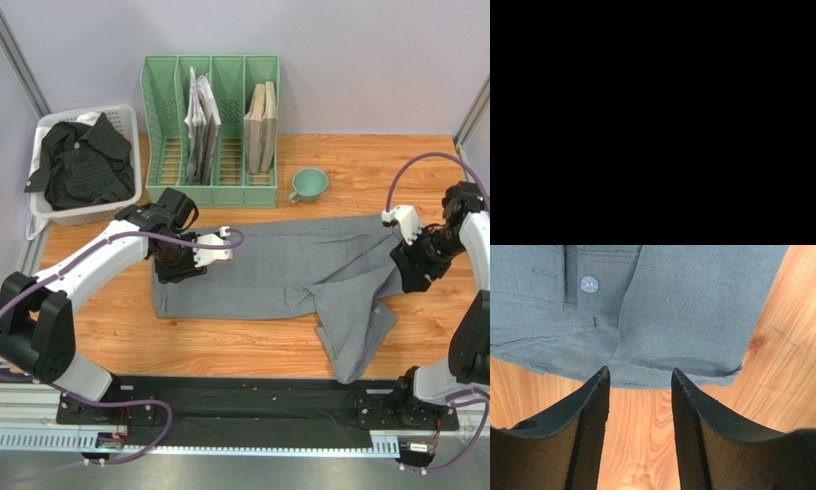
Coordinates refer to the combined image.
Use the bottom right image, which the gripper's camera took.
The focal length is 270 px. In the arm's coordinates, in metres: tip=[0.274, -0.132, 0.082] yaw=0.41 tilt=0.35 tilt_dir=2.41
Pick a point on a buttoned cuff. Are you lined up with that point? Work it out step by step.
Buttoned cuff: at (558, 282)
Going straight down, the gripper lands at: (654, 320)
Gap right in the image ≈ -0.069 m
Gap up in the image ≈ 0.027 m
Image right, in the arm's axes = (cos(yaw), sin(yaw)) = (cos(0.41), sin(0.41)) = (0.917, 0.399)
Image up, in the arm's axes = (-sin(yaw), cos(yaw)) = (-0.399, 0.917)
Move = gap right · image right + gap up · image up = -0.069 · (0.917, 0.399) + 0.027 · (-0.399, 0.917) = (-0.074, -0.003) m
Goal = tip + move = (0.274, -0.132) + (-0.074, -0.003) = (0.200, -0.135) m
Distance to move = √((-0.074)² + (-0.003)²) = 0.074 m
Lined up (within 0.02 m)? 0.074 ≥ 0.02, so no
